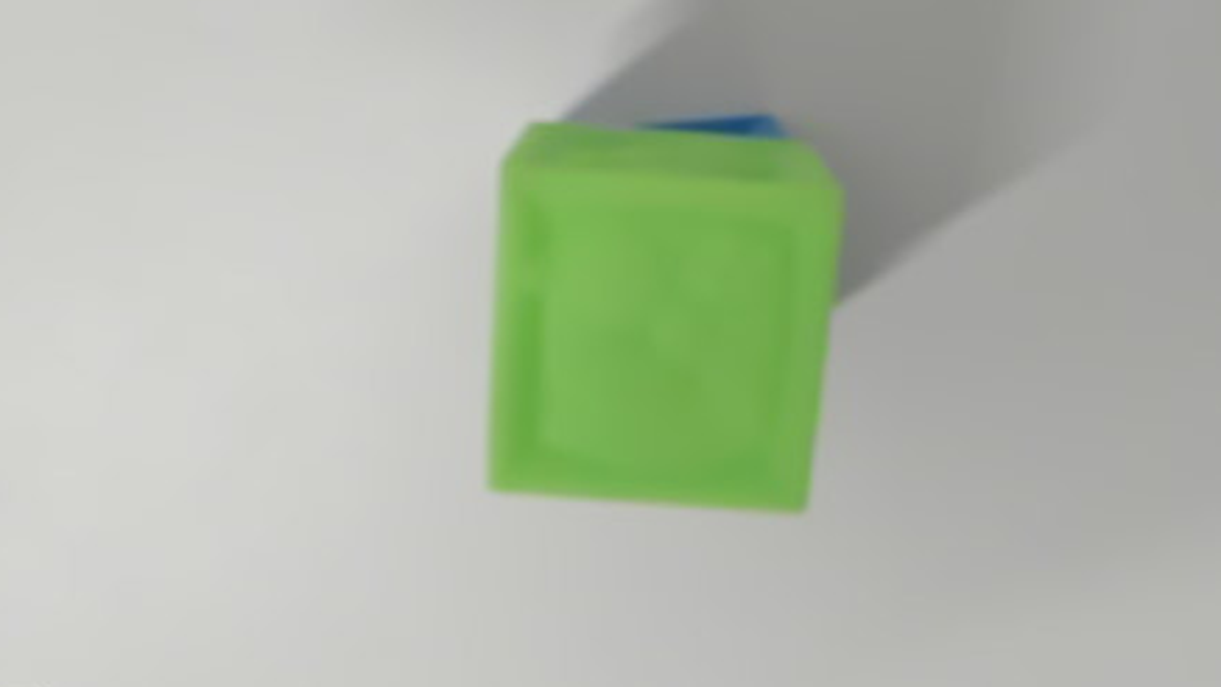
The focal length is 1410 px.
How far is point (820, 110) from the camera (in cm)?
31.7
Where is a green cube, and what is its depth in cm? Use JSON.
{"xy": [669, 258], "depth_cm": 22.5}
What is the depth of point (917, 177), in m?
0.32
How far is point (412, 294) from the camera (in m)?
0.33
